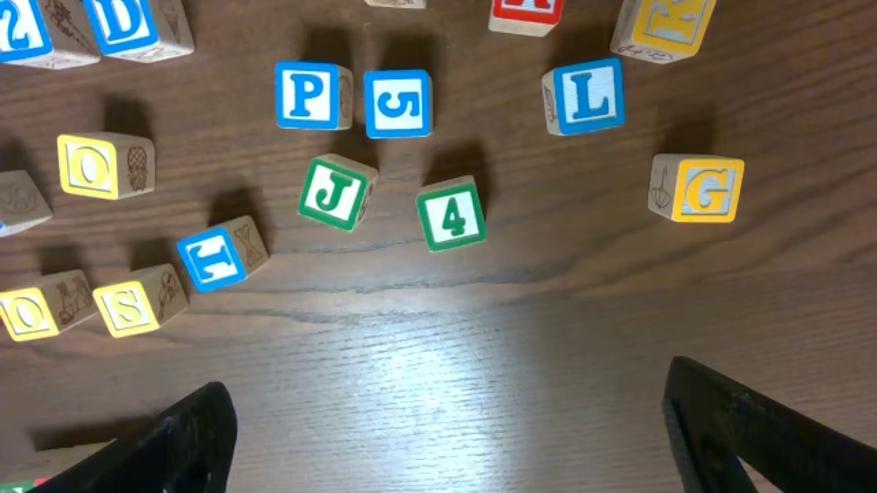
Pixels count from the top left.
Are my finger tips less than 3in off from the green-edged cube at [343, 180]? Return a boolean.
Answer:
False
The gripper needs to line up with the wooden block at [47, 307]; what side-to-side move does that take?
Answer:
That's 8.6in left.
How far past the fingertips, in the pointing direction, is the wooden block at [47, 307]?
Answer:
That'd be 5.4in.
